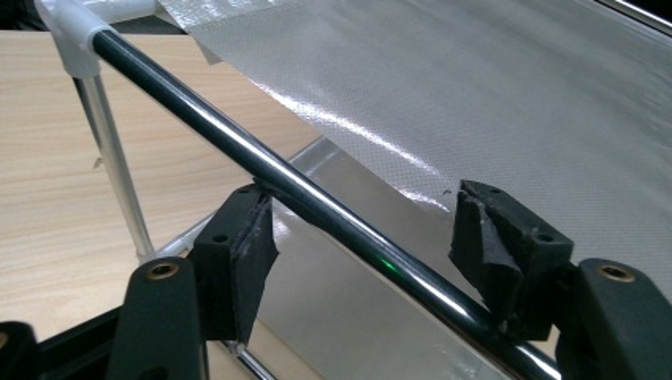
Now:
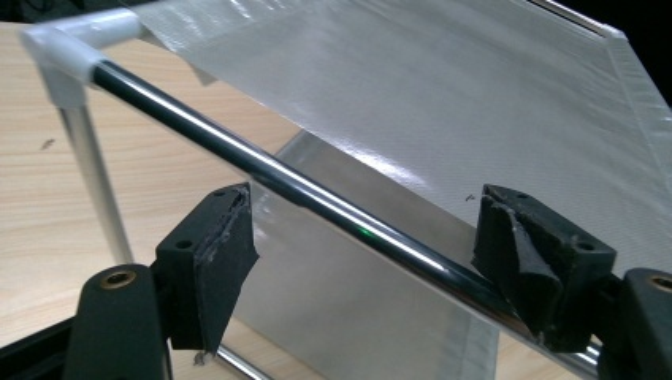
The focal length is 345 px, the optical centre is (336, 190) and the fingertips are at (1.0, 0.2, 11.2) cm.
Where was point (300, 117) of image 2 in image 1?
[459, 162]
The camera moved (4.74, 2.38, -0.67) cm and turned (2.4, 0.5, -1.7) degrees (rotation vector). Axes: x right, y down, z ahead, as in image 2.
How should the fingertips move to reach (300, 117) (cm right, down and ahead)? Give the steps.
Match in image 1: (459, 162)
Lens distortion: small
Corrected for the turn = (459, 162) rotated by (-2.4, -0.5, 1.7) degrees = (456, 180)
Disparity in x = 456 − 300 = 156 px
Pixels from centre = 456 − 336 = 120 px
Depth = (focal length × move right − pixels from centre × move ahead) / disparity = (345 × 4.74 − 120 × (-0.67)) / 156 = (1635.3 − (-80.4)) / 156 = 1715.7 / 156 = 11.0 cm
Right of the camera = (x − centre x) × depth / focal length = (300 − 336) × 11.0 / 345 = -1.1 cm
Down from the camera = (y − centre y) × depth / focal length = (117 − 190) × 11.0 / 345 = -2.3 cm
From the fingertips = (right, down, depth) − fingertips = (-1.1, -2.3, 11.0) − (1.0, 0.2, 11.2) = (-2.1, -2.5, -0.2) cm
Between the fingers? no
